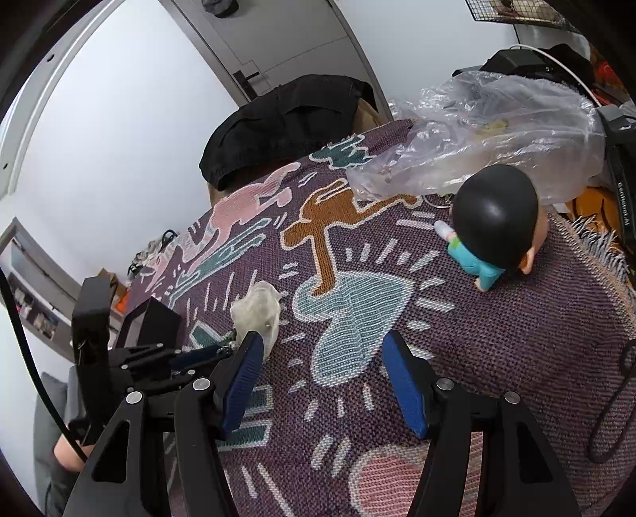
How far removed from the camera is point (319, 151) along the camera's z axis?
415 mm

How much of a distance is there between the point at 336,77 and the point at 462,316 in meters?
0.645

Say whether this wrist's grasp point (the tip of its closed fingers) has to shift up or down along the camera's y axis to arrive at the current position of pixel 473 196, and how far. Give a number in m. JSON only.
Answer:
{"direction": "up", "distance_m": 0.081}

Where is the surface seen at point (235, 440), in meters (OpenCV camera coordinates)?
(-0.076, 0.147, 0.170)

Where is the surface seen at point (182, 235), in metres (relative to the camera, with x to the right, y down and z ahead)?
(-0.327, -0.091, 0.504)

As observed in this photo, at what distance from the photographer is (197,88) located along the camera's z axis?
108.8cm

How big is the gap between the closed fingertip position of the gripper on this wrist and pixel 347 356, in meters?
0.061

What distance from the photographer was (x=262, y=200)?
43.4 cm

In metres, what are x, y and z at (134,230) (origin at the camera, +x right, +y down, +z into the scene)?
(-1.636, -0.377, 1.663)

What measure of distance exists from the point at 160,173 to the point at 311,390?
1915 mm

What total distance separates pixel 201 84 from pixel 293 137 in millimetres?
1246

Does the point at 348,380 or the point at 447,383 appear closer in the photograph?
the point at 447,383

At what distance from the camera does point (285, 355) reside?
0.208 m

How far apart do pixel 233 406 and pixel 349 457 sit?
10.5 cm

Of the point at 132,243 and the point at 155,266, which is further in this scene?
the point at 132,243

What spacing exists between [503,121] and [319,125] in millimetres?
444

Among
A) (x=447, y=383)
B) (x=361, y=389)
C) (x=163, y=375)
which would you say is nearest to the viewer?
(x=447, y=383)

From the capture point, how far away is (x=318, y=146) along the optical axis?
0.520m

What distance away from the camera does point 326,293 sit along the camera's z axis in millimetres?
230

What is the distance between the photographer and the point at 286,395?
0.182 metres

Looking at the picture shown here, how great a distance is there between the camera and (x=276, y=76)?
1.155m

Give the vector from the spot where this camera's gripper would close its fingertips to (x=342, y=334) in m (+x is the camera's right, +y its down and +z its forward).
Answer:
(0.015, 0.013, 0.066)

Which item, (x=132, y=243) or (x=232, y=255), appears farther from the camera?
(x=132, y=243)

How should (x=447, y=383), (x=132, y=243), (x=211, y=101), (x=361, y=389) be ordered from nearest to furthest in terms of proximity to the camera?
(x=447, y=383) → (x=361, y=389) → (x=211, y=101) → (x=132, y=243)

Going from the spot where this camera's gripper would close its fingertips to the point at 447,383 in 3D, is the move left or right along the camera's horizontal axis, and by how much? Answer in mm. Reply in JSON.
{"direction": "right", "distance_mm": 44}

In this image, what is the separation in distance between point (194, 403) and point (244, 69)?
1.718 m

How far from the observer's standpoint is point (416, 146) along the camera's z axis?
0.177 meters
